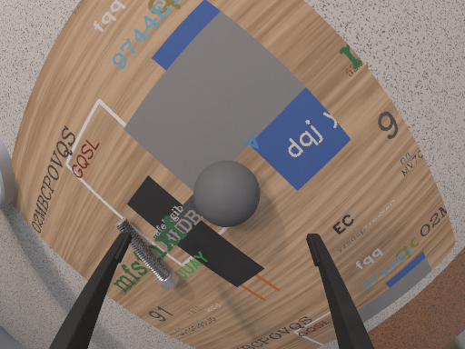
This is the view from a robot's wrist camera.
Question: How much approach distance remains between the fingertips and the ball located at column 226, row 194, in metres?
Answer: 0.015 metres in the pointing direction.

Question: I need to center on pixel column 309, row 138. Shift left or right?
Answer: Confirmed: right.

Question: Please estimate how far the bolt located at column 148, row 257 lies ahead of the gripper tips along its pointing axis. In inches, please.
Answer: The bolt located at column 148, row 257: 1.3 inches.

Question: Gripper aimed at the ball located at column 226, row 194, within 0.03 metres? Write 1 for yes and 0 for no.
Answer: 1

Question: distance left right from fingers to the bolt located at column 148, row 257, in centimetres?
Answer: About 6.0 centimetres to the left, I think.

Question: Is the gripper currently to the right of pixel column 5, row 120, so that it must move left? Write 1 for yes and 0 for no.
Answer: 1

